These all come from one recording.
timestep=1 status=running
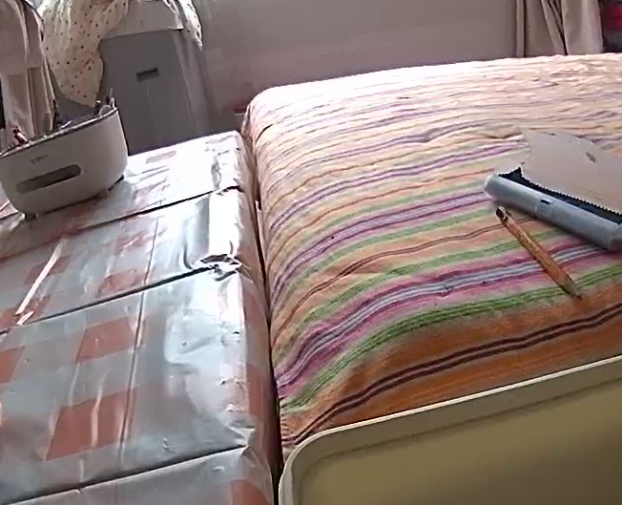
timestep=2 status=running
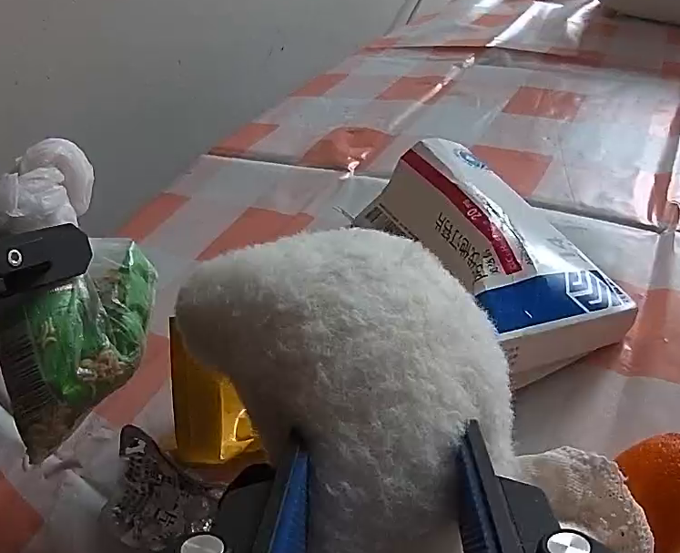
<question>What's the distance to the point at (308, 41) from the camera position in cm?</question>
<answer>76.7</answer>
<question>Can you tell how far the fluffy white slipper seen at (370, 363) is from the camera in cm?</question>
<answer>11.7</answer>
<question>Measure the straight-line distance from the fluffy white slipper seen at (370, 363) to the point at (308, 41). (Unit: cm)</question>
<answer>74.5</answer>
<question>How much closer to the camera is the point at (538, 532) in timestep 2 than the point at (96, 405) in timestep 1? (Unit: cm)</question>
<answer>27.2</answer>
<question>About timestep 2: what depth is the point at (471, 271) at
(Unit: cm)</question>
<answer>22.3</answer>
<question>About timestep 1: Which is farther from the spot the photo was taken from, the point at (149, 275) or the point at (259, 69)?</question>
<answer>point at (259, 69)</answer>
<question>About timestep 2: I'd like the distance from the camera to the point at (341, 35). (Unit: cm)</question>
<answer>82.2</answer>
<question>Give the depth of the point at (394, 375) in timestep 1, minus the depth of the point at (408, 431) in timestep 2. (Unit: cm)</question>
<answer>22.6</answer>
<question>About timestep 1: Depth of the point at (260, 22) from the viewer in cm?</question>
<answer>260.1</answer>
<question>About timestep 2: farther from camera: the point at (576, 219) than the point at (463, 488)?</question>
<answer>yes</answer>
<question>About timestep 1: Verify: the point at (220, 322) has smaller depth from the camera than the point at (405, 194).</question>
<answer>yes</answer>
